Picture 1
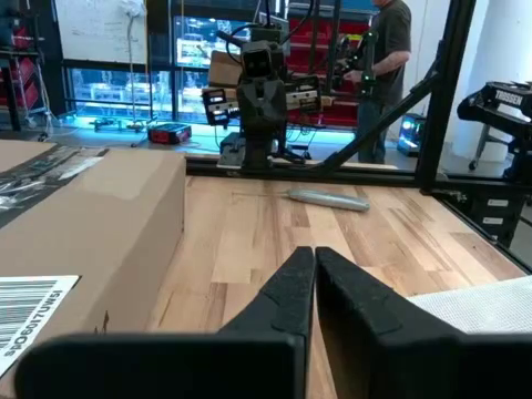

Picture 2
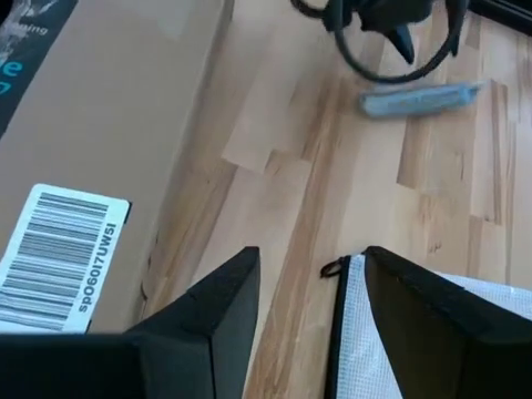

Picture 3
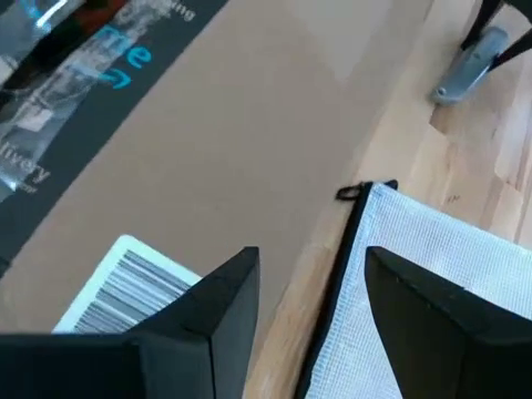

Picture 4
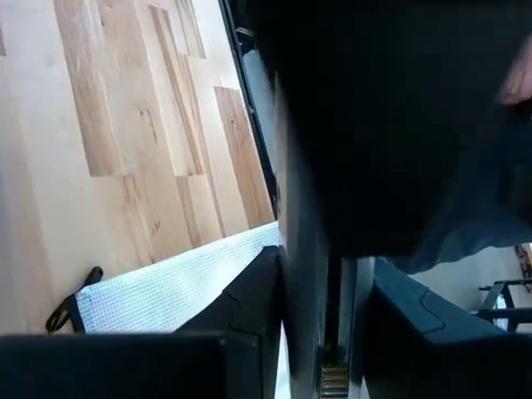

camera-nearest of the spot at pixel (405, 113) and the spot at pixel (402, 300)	The spot at pixel (405, 113).
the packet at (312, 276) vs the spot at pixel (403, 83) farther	The packet at (312, 276).
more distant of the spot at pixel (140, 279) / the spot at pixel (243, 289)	The spot at pixel (140, 279).
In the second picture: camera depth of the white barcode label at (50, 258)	0.19 m.
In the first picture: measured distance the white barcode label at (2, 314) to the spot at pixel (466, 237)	0.59 m.
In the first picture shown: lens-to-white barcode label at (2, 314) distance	0.18 m.
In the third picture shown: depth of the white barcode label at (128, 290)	0.14 m.
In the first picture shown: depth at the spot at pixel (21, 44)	4.08 m.
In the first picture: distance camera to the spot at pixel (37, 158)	0.42 m.
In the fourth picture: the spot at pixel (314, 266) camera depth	0.07 m.
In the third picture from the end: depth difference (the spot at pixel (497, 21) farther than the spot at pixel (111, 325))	0.33 m.
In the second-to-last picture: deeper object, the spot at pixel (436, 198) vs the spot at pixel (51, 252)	The spot at pixel (436, 198).
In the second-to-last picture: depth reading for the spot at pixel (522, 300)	0.30 m.
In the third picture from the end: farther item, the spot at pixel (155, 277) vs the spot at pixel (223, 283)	The spot at pixel (155, 277).
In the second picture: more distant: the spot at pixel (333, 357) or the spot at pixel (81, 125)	The spot at pixel (333, 357).
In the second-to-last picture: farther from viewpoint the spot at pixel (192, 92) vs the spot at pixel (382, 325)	The spot at pixel (192, 92).
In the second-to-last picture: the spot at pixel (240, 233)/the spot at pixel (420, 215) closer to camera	The spot at pixel (240, 233).
